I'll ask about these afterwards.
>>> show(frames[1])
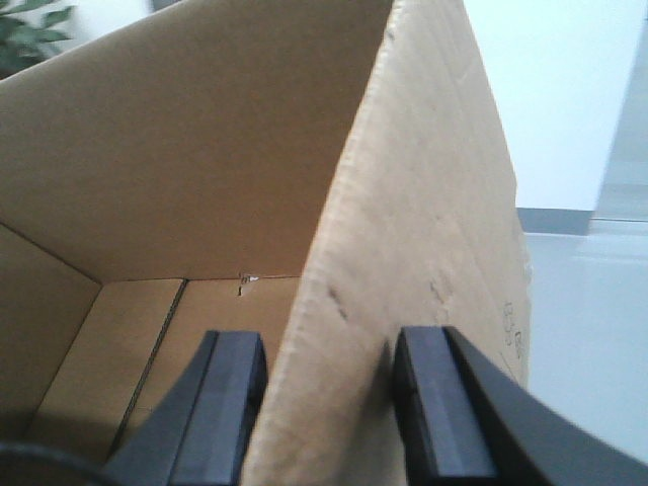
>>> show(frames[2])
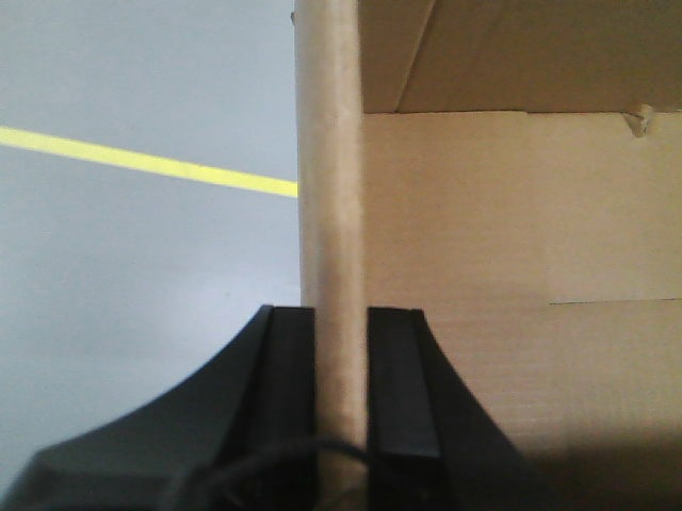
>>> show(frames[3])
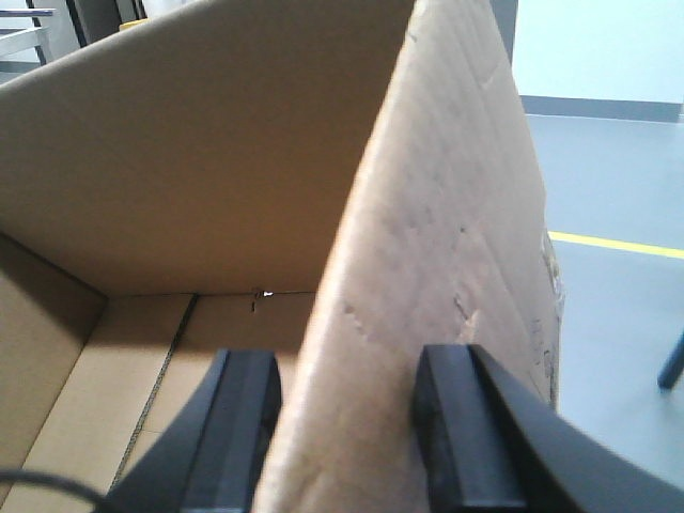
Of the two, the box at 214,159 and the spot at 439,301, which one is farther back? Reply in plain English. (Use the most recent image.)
The box at 214,159 lies farther out.
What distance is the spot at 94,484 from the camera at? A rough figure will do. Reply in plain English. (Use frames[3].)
The depth is 35 cm.
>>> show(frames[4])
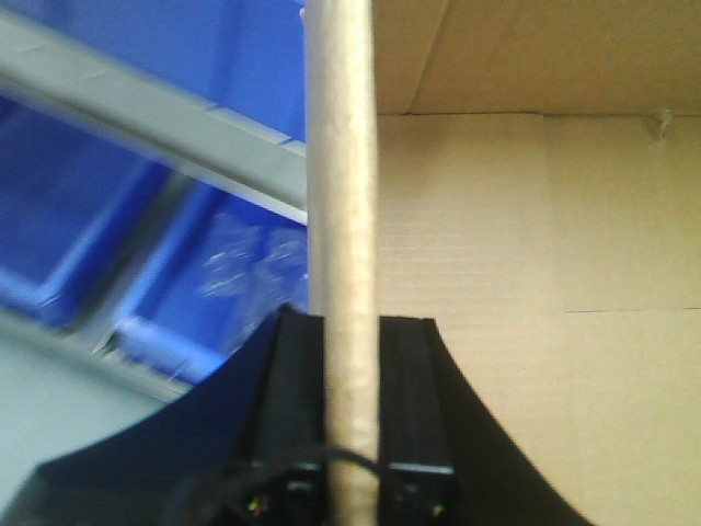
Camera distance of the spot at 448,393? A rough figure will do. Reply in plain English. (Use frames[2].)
I'd say 8 cm.
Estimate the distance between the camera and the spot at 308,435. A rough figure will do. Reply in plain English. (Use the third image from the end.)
Looks like 8 cm.
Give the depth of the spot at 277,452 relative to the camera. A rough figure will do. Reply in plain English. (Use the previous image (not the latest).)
It's 8 cm away.
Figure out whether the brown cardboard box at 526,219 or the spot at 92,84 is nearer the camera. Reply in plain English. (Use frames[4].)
The brown cardboard box at 526,219 is in front.
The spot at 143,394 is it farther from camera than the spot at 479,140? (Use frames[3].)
Yes.
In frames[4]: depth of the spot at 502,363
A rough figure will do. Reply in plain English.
30 cm.
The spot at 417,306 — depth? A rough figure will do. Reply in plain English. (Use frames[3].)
It's 12 cm away.
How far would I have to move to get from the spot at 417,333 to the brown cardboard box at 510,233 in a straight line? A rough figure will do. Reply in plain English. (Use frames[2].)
The distance is about 24 cm.
